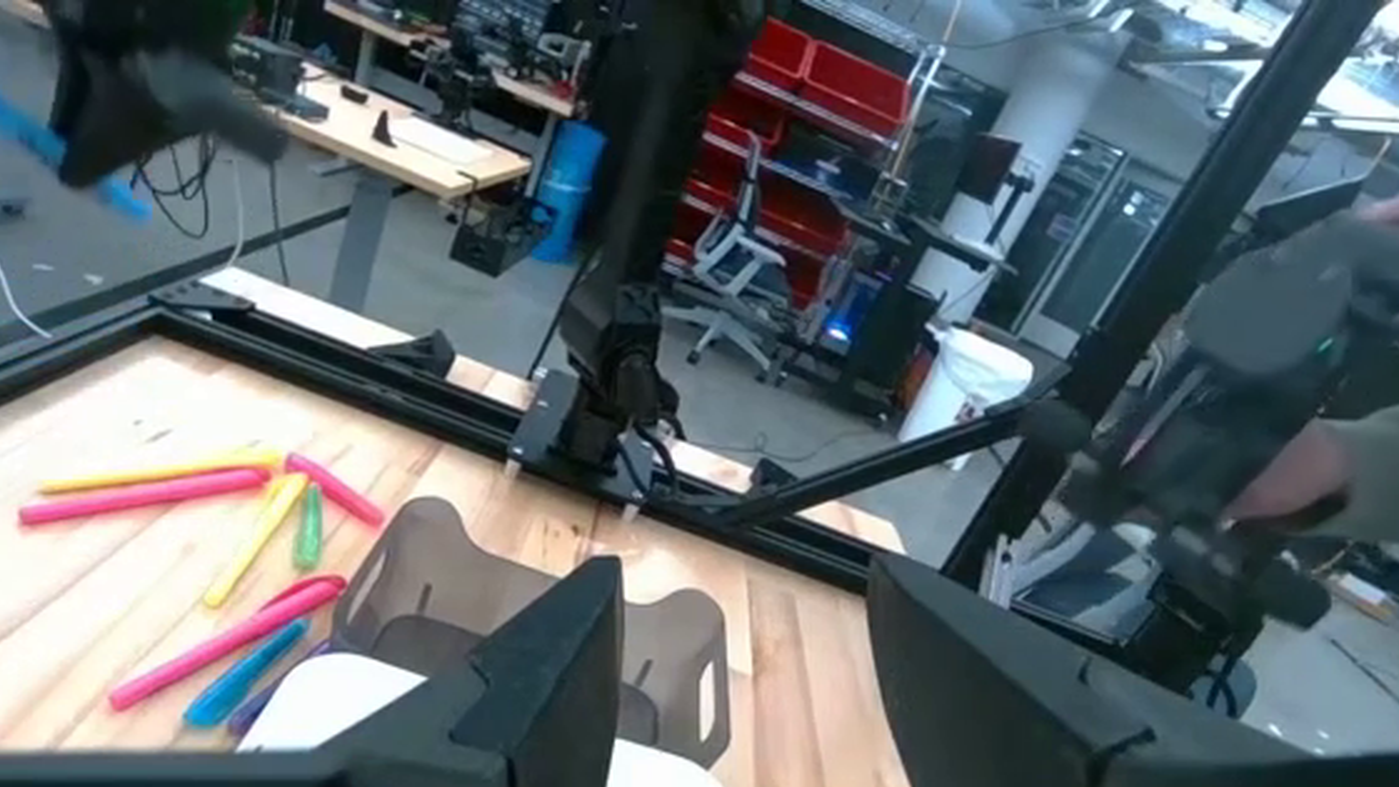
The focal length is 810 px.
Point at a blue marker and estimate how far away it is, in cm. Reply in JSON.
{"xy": [226, 695], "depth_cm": 39.0}
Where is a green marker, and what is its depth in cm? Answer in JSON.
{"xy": [308, 545], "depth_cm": 50.5}
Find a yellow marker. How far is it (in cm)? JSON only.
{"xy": [291, 485], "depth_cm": 54.2}
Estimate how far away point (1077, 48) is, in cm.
447.5
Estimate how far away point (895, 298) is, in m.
3.86
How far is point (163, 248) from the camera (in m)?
2.71
